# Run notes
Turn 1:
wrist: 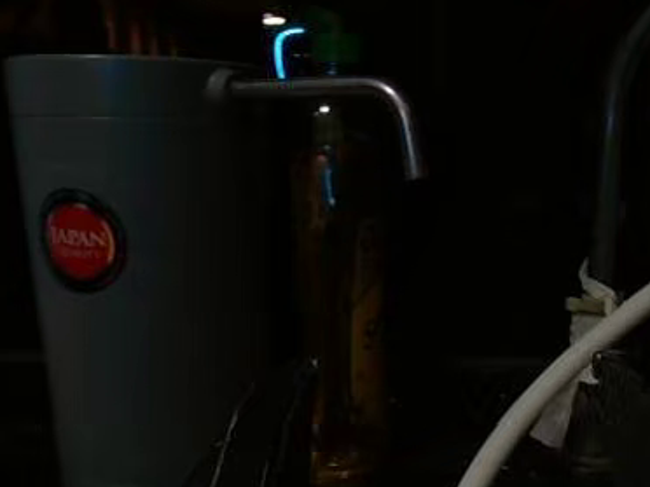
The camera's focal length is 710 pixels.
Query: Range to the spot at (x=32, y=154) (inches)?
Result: about 13.5 inches
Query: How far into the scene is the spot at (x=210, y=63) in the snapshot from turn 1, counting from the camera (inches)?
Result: about 13.1 inches
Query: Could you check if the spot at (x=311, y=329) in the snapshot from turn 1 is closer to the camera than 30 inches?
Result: yes
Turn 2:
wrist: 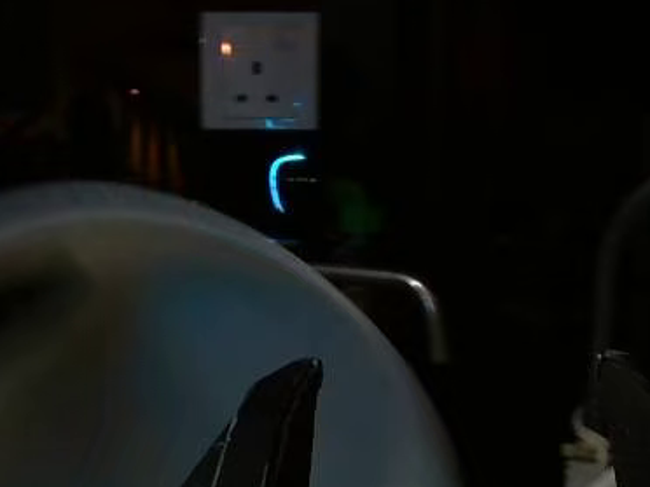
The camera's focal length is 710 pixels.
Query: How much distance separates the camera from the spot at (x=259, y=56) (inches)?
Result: about 20.1 inches
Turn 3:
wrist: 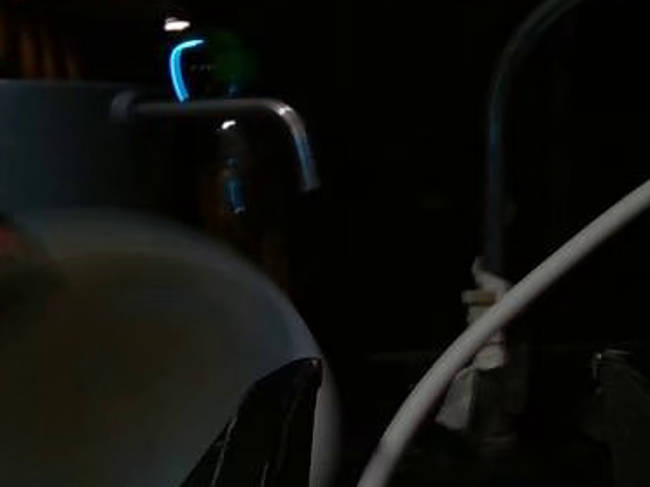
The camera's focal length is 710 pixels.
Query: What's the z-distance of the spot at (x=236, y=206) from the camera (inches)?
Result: about 16.4 inches
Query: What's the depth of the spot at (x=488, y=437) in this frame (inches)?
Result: about 17.9 inches
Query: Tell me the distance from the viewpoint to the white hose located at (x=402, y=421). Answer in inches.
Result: about 12.1 inches
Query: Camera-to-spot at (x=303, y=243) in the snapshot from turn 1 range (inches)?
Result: about 15.4 inches
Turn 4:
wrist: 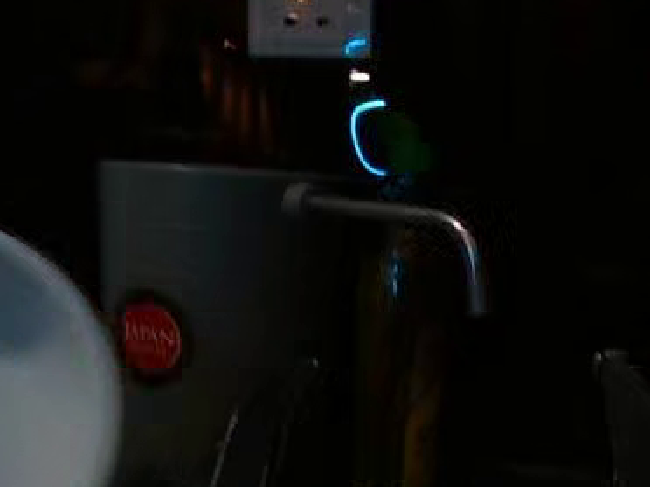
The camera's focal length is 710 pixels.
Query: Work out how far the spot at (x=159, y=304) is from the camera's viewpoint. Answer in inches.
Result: about 13.5 inches
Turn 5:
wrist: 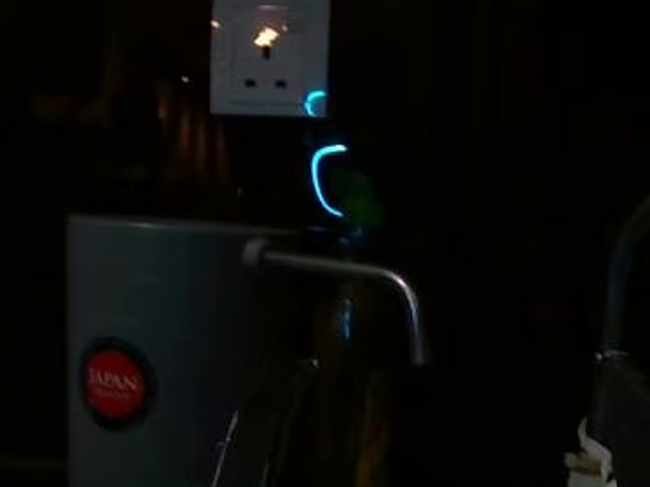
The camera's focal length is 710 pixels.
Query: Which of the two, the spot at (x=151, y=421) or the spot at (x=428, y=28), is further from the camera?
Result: the spot at (x=428, y=28)
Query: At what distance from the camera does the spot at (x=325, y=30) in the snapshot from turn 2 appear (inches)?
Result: about 19.8 inches
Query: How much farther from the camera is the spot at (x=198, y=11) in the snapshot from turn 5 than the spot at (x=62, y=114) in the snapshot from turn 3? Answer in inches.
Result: 6.2 inches
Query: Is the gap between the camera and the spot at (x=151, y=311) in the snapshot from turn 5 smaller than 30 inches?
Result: yes
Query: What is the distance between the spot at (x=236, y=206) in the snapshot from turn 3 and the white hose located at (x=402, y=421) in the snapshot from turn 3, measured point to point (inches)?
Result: about 6.7 inches
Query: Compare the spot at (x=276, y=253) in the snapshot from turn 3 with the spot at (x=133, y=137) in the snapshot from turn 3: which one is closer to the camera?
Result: the spot at (x=133, y=137) in the snapshot from turn 3
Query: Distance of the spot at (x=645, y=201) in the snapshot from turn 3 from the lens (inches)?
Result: about 12.9 inches
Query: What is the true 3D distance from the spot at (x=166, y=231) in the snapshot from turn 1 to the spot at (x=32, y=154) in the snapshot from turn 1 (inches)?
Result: about 2.8 inches
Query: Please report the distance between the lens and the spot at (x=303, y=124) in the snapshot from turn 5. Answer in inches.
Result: about 19.4 inches
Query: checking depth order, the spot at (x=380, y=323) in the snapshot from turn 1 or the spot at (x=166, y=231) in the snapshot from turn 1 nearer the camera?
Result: the spot at (x=166, y=231) in the snapshot from turn 1
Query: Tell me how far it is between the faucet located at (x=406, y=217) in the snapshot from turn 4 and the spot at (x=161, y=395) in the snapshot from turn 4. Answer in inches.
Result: about 5.9 inches
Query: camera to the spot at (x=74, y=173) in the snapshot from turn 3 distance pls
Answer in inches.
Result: about 13.8 inches
